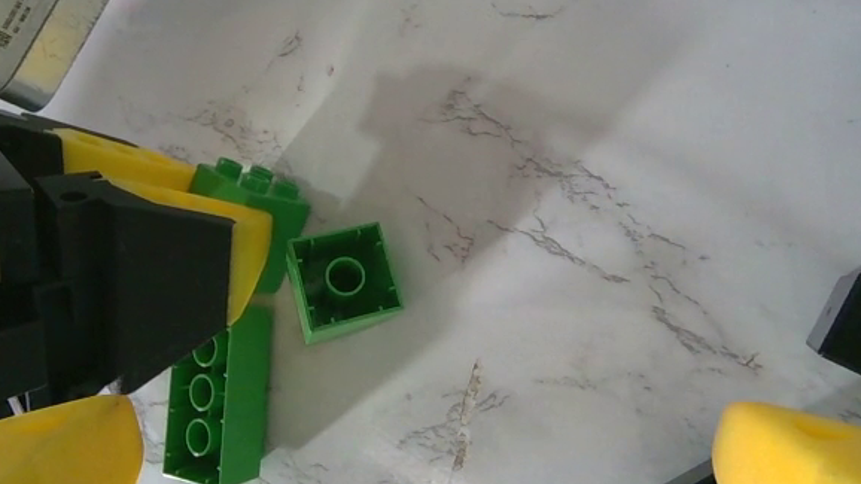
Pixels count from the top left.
is the green brick at (253, 188) left of my fingertips?
yes

On which side of the green lego at (340, 270) do the gripper's jaws appear in the photo, left or right?
right

To bring the green brick at (253, 188) over to the green lego at (340, 270), does the robot need to move it down or up in the image?
down

